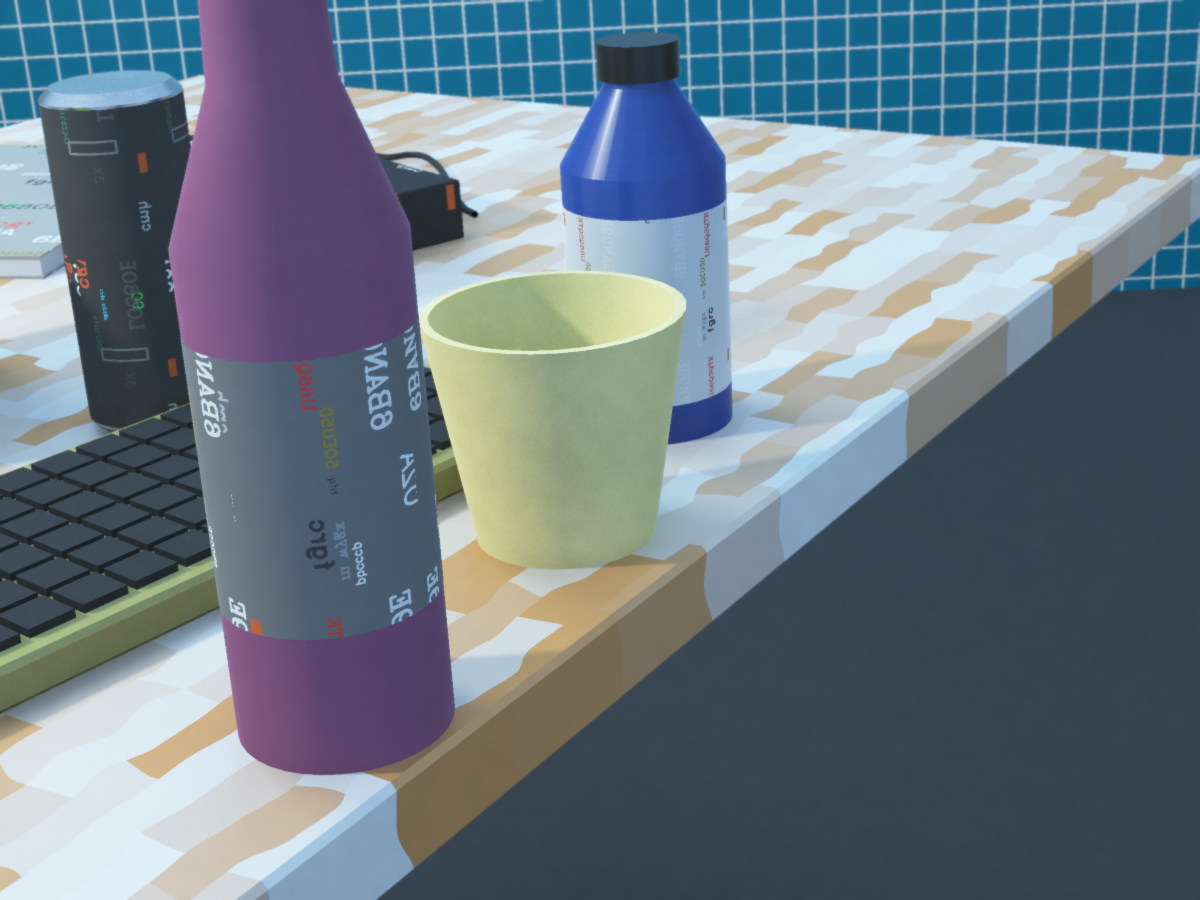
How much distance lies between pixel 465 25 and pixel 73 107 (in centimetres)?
230.4

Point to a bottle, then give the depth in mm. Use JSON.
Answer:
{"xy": [656, 211], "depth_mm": 661}

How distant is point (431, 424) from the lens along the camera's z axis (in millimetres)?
679

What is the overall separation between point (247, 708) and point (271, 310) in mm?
115

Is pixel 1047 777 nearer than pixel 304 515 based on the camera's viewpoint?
No

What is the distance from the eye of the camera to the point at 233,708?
1.731 ft

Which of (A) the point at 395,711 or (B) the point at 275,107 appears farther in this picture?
(A) the point at 395,711

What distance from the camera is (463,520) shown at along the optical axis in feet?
2.100

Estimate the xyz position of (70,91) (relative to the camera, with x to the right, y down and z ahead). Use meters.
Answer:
(-0.194, -0.131, 0.687)

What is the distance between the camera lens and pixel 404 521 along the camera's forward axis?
0.477 meters

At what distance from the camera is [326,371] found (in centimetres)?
45.2

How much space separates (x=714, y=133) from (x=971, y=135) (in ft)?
6.235

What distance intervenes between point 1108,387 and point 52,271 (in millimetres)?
1980

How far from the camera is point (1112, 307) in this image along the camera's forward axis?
2.989m

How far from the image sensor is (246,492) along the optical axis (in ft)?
1.525

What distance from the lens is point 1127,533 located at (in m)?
2.213

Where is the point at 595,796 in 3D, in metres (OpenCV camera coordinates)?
(-0.004, 0.323, 1.747)

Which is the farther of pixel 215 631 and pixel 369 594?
pixel 215 631
